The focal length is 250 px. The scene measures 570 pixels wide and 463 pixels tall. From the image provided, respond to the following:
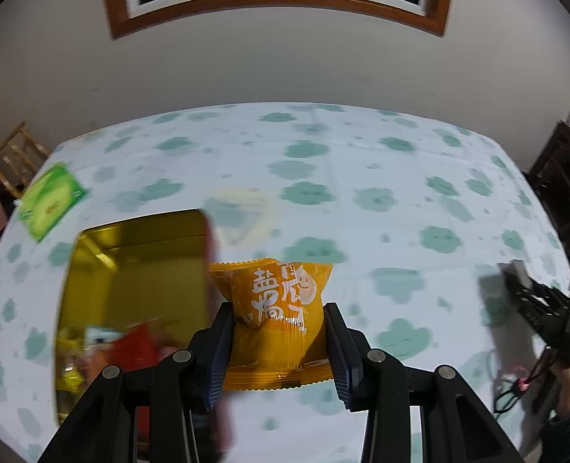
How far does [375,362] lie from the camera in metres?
0.07

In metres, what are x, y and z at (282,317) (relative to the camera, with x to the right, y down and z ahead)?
(-0.001, 0.033, 0.092)

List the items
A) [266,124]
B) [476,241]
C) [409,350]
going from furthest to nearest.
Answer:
[266,124] > [476,241] > [409,350]

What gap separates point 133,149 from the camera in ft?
1.30

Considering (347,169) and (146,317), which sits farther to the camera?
(347,169)

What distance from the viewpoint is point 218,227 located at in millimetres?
289

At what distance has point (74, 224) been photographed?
291 mm

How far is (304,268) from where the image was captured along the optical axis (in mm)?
112

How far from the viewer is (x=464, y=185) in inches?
14.07

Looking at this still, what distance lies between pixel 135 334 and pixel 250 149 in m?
0.31

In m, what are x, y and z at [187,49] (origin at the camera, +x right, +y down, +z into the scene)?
(-0.420, -0.818, 0.810)

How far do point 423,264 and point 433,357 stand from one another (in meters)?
0.11

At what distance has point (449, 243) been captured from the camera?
11.13 inches

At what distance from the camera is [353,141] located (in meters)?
0.40

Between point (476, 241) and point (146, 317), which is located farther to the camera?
point (476, 241)

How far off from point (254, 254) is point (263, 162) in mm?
158

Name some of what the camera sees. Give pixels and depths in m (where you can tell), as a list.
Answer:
- open tin [133, 278]: 0.244 m
- flat packet [51, 200]
- pillow snack [277, 319]: 0.091 m

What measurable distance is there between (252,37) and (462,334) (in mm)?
1169
